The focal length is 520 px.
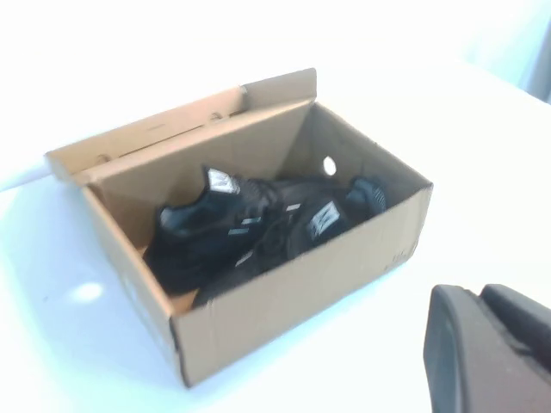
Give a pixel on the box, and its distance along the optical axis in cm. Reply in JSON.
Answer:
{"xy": [293, 289], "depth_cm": 50.5}

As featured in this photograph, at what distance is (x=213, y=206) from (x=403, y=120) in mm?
418

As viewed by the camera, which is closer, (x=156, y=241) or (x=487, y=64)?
(x=156, y=241)

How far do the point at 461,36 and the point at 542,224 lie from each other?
0.608 m

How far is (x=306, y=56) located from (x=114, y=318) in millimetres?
563

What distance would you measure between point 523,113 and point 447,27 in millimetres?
320

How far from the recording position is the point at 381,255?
581mm

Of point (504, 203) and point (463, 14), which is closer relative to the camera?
point (504, 203)

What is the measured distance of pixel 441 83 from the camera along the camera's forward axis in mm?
938

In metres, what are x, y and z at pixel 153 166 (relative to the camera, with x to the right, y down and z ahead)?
(-0.132, -0.058, 0.580)

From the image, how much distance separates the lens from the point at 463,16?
3.618ft

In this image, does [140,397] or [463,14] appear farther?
[463,14]

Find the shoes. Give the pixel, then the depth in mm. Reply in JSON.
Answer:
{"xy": [210, 220], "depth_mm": 579}

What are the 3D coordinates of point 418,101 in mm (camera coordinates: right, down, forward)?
(250, -201, 898)

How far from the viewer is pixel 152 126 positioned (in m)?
0.769

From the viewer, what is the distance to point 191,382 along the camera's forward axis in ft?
1.693

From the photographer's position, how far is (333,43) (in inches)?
36.78

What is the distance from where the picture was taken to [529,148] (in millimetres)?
801

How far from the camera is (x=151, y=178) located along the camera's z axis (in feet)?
1.925
